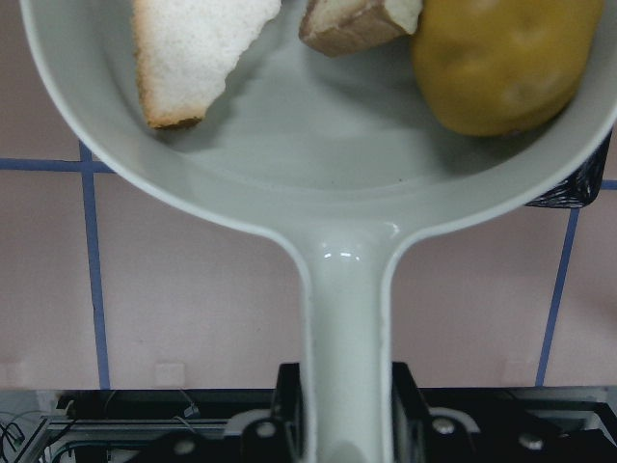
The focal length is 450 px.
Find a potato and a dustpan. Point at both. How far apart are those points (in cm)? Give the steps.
Potato: pixel (500, 68), depth ~ 14.8 cm
Dustpan: pixel (317, 192), depth ~ 18.4 cm
Difference across the image ~ 7.1 cm
Depth difference = 18.4 - 14.8 = 3.6 cm
Distance = sqrt(difference across the image**2 + depth difference**2) = sqrt(7.1**2 + 3.6**2) = 8.0 cm
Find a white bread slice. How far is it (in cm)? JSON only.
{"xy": [194, 54], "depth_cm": 17.5}
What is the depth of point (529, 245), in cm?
46.1
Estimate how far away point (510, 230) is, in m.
0.454
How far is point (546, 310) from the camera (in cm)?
48.2
